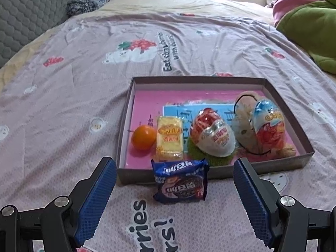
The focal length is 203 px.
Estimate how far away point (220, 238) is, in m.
0.191
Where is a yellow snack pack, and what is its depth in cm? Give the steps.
Pixel: (169, 136)
Opposite edges: (156, 138), (183, 138)
Span in the image = 183 − 156 = 27 px
Actual span ≈ 3.9 cm
Depth = focal length × actual span ÷ span in the image = 203 × 3.9 ÷ 27 = 29.3 cm
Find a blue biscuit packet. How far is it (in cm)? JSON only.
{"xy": [180, 180], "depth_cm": 21.5}
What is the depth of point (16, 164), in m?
0.240
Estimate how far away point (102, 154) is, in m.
0.286
